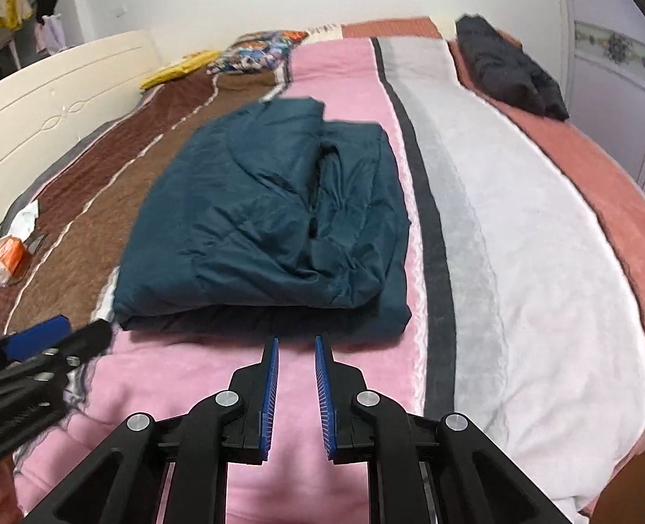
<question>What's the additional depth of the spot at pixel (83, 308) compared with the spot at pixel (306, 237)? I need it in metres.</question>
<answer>0.103</answer>
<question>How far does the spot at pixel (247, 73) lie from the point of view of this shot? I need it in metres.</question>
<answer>1.012</answer>
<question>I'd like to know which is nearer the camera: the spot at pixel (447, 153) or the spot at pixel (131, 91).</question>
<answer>spot at pixel (447, 153)</answer>
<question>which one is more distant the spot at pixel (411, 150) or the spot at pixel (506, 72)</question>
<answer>spot at pixel (506, 72)</answer>
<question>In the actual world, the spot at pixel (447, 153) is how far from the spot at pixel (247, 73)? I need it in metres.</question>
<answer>0.983</answer>
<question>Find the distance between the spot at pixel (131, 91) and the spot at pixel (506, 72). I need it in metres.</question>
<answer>1.691</answer>
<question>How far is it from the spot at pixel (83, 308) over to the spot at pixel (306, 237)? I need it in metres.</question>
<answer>0.341</answer>
